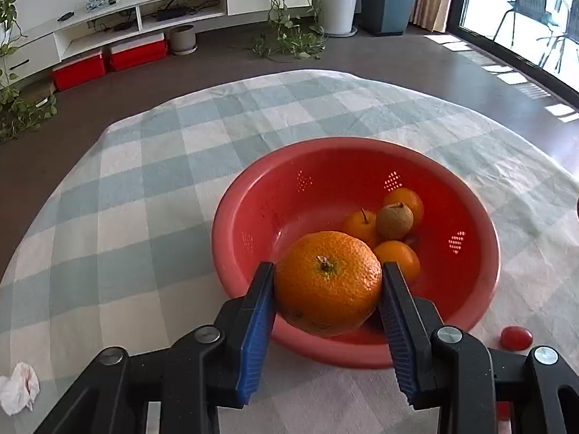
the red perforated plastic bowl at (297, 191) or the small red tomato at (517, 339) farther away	The red perforated plastic bowl
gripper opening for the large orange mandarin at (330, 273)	0.035 m
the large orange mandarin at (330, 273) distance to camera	0.100 m
